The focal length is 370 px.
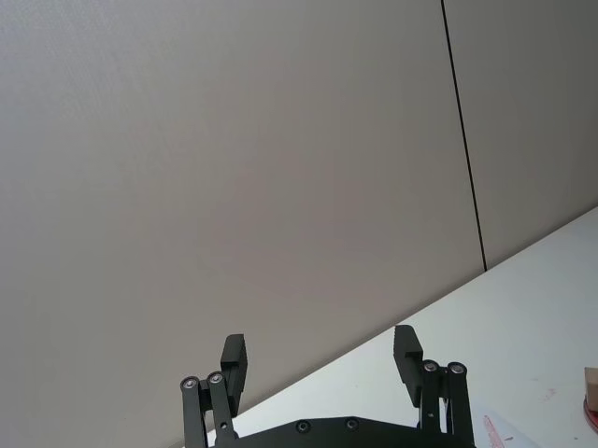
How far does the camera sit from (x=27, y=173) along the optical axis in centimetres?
29.7

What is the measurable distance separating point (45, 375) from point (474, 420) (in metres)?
0.374

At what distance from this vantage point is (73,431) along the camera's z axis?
334 millimetres

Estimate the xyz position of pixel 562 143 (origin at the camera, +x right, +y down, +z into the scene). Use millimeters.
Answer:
(402, -116, 561)

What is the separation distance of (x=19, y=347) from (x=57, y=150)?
0.558ft

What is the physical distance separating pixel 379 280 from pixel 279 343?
0.145m

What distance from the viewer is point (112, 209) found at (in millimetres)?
326

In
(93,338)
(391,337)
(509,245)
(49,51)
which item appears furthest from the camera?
(509,245)

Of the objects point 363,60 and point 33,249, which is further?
point 363,60

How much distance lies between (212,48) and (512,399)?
1.381 feet

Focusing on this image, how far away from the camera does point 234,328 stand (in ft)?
1.273

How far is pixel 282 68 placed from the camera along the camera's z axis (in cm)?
37.3

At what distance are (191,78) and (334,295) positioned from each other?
0.912 ft

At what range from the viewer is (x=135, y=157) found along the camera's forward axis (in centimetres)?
32.8

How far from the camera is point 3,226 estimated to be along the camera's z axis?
29.4 cm

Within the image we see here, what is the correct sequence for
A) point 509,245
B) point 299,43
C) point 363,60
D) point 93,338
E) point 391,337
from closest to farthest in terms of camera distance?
1. point 93,338
2. point 299,43
3. point 363,60
4. point 391,337
5. point 509,245

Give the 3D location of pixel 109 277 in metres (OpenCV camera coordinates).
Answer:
(-0.173, 0.054, 0.332)

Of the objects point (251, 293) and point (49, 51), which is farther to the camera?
point (251, 293)

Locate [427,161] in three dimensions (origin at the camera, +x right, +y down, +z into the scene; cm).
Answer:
(16.1, -7.2, 46.5)

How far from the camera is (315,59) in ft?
1.267

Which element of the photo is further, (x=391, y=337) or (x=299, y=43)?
(x=391, y=337)

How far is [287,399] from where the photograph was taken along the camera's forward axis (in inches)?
15.70

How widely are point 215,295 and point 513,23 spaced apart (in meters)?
0.515
